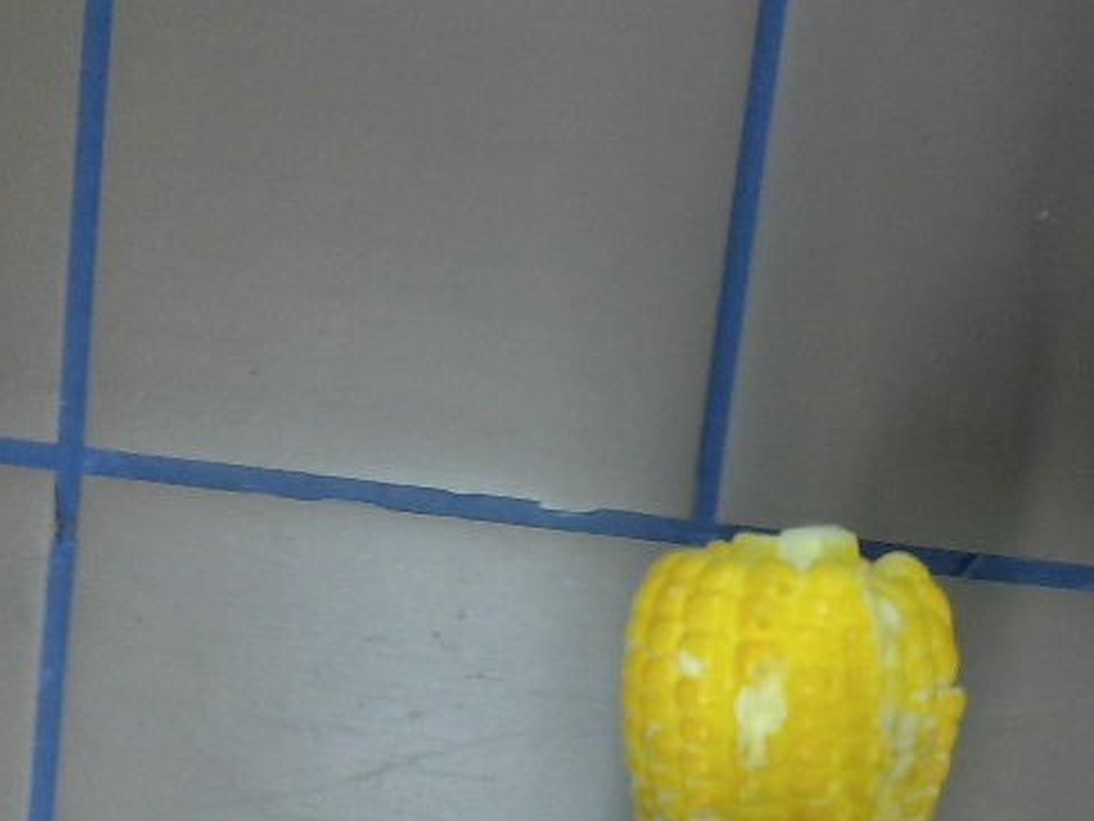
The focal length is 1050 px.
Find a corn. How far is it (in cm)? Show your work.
Position in the image: (790, 695)
Edge pixels: (634, 802), (932, 802)
Apparent size = 932 - 634 = 298 px
Real size: about 4.2 cm
Distance from the camera = focal length * real size / apparent size = 1050 * 4.2 / 298 = 14.8 cm
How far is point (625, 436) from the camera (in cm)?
39.7
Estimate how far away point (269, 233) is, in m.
0.387
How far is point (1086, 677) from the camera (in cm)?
41.3
